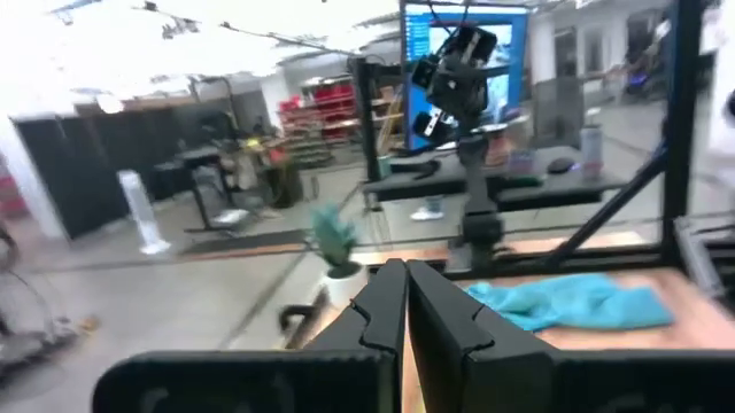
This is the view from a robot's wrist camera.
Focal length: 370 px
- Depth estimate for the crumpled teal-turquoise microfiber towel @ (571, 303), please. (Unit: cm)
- ~56.8 centimetres.
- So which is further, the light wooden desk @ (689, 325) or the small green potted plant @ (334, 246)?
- The small green potted plant.
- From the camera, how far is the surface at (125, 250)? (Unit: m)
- ~3.688 metres.
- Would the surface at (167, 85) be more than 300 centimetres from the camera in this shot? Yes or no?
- Yes.
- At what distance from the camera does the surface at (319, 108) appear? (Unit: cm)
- ~435.7 centimetres.
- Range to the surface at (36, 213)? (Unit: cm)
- ~400.6 centimetres.
